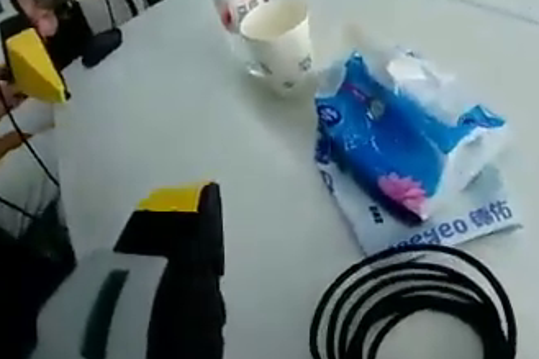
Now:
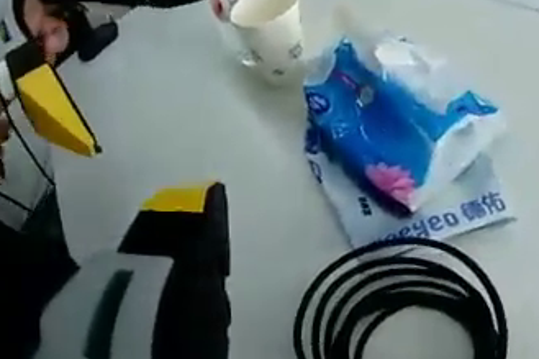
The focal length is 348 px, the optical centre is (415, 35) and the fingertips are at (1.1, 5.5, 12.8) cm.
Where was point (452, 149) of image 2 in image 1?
[463, 161]
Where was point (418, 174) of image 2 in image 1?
[429, 184]
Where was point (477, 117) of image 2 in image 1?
[485, 129]
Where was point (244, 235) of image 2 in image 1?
[258, 244]
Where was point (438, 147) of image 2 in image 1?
[449, 159]
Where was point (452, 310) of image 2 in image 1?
[464, 314]
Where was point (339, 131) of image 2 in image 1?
[351, 143]
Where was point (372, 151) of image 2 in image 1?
[384, 163]
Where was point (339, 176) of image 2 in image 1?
[351, 185]
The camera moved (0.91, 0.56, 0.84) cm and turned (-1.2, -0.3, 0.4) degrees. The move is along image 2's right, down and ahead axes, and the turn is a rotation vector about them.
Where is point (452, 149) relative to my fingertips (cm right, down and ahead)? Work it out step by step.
In image 1: (463, 161)
Lens distortion: too large to triangulate
Estimated depth ≈ 21.2 cm
Right of the camera ≈ 2.4 cm
Down from the camera ≈ 7.3 cm
Offset = (right, down, depth) - fingertips = (2.4, 7.3, 21.2) - (1.1, 5.5, 12.8) = (1.3, 1.8, 8.4) cm
Between the fingers? no
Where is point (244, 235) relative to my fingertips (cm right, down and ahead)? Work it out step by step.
In image 1: (258, 244)
Lens distortion: too large to triangulate
Estimated depth ≈ 20.3 cm
Right of the camera ≈ -12.7 cm
Down from the camera ≈ 14.8 cm
Offset = (right, down, depth) - fingertips = (-12.7, 14.8, 20.3) - (1.1, 5.5, 12.8) = (-13.8, 9.3, 7.5) cm
Between the fingers? no
